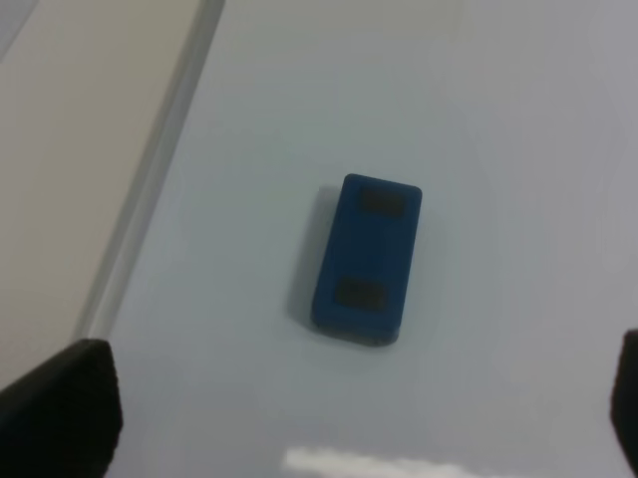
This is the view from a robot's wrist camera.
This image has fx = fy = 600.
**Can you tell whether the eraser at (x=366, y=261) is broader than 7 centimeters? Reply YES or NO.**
NO.

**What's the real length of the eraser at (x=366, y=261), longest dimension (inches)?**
Roughly 4.4 inches.

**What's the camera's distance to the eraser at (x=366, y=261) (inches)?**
Roughly 15.2 inches.

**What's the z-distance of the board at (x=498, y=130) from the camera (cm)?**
Roughly 46.7 centimeters.

